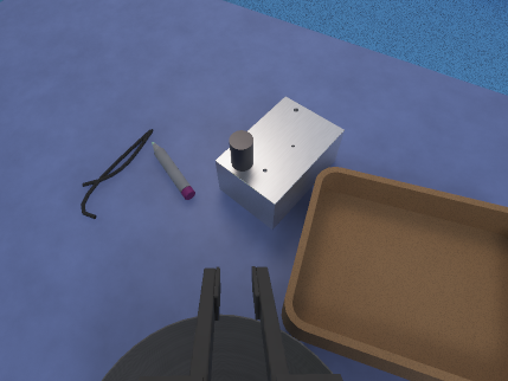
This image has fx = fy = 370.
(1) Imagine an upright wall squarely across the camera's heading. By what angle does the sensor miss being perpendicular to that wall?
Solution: 30°.
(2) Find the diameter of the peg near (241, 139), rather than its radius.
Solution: 30 millimeters.
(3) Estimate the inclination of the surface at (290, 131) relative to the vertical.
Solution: 90°.
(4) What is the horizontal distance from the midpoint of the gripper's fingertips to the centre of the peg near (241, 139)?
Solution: 238 millimeters.
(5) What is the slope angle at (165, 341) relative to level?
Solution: 70°.
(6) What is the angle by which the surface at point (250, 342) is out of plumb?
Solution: 26°.
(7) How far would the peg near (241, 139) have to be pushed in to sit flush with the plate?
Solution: 48 millimeters.
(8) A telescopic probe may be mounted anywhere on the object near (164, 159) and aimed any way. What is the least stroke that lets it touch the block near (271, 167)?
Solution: 37 millimeters.
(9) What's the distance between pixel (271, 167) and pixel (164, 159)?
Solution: 182 millimeters.
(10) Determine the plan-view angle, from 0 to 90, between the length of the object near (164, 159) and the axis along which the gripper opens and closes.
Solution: 57°.
